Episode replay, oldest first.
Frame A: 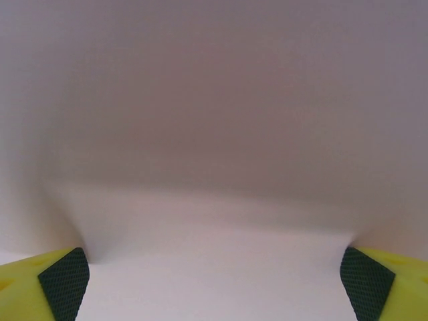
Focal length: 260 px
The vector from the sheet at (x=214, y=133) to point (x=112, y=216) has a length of 44 millimetres.
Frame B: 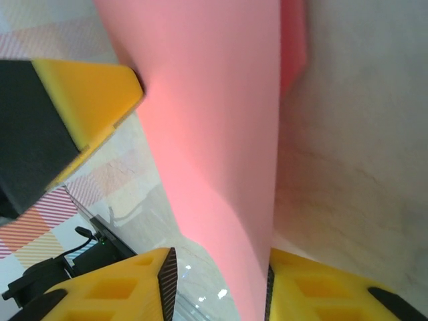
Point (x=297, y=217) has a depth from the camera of 89 millimetres.
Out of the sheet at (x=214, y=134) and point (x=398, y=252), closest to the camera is point (x=398, y=252).
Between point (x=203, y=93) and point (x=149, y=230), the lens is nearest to point (x=203, y=93).
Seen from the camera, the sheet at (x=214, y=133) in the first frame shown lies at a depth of 71 millimetres.
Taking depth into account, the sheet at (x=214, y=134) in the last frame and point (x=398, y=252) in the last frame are 66 millimetres apart.
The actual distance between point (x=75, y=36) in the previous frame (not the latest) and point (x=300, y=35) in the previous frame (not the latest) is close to 52 millimetres.
